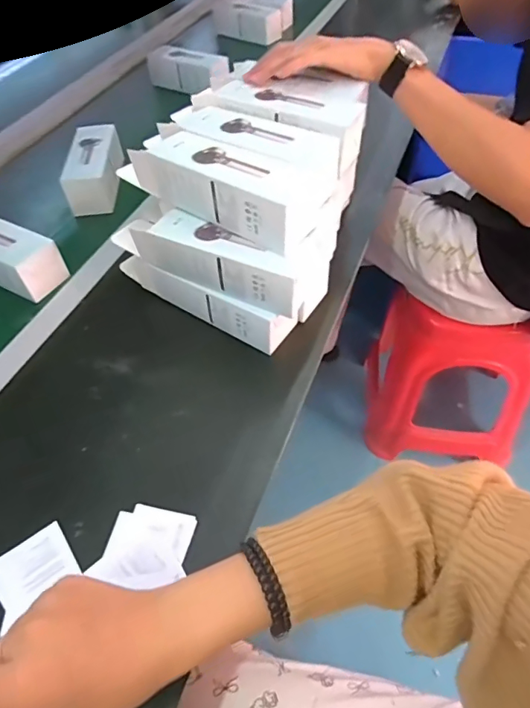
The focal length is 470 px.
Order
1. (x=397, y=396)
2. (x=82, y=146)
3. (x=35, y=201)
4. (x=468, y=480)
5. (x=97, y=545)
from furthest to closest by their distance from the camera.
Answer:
1. (x=397, y=396)
2. (x=35, y=201)
3. (x=82, y=146)
4. (x=97, y=545)
5. (x=468, y=480)

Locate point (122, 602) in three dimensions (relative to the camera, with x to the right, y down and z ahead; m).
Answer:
(-0.083, 0.144, 0.272)

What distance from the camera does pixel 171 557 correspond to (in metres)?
0.390

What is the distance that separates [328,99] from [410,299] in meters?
0.533

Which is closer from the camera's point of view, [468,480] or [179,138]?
[468,480]

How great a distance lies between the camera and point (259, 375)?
1.725 feet

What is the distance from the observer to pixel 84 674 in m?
0.246

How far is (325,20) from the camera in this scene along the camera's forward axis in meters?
1.411

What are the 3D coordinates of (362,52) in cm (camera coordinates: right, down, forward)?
(10.9, -33.9, 52.8)

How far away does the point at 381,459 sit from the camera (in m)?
1.228

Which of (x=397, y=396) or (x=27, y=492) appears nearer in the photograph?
(x=27, y=492)

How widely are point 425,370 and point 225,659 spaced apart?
725 millimetres

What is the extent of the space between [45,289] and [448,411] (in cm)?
113.4

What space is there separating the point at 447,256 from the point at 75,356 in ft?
2.056

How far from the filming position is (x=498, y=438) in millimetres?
1083

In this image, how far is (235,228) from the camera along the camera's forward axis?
1.522 ft

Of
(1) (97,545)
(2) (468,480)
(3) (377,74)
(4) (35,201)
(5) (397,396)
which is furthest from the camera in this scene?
(5) (397,396)

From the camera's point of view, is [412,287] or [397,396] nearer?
[412,287]

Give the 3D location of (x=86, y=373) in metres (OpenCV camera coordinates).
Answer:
(-0.194, 0.021, 0.509)

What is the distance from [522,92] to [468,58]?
77.1cm

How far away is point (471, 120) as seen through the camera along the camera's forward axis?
511 mm

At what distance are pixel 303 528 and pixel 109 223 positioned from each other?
592mm

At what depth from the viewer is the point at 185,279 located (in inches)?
20.05
